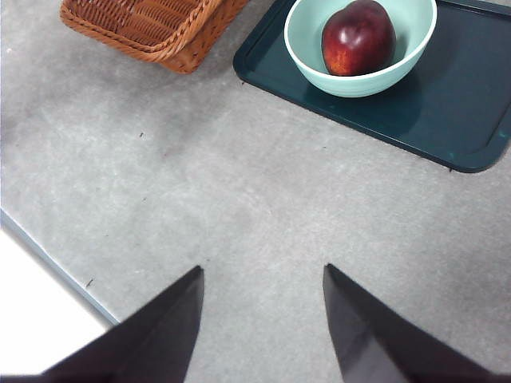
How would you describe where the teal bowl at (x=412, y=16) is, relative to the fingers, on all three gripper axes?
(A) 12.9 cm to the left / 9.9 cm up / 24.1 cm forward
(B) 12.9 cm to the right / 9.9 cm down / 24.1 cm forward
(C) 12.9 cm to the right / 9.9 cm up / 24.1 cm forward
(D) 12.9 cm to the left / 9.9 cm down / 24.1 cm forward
(C) 12.9 cm to the right / 9.9 cm up / 24.1 cm forward
